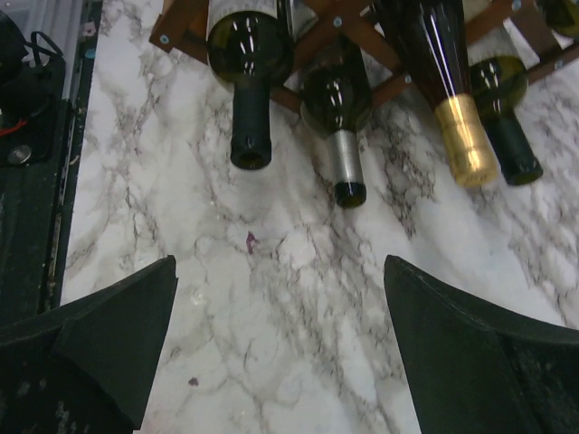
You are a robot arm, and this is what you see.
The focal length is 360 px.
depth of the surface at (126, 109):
492 millimetres
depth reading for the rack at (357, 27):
317 millimetres
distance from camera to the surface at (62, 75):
529 millimetres
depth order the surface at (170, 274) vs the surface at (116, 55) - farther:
The surface at (116, 55)
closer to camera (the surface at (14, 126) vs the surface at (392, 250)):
The surface at (392, 250)
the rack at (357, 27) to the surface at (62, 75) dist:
460 millimetres
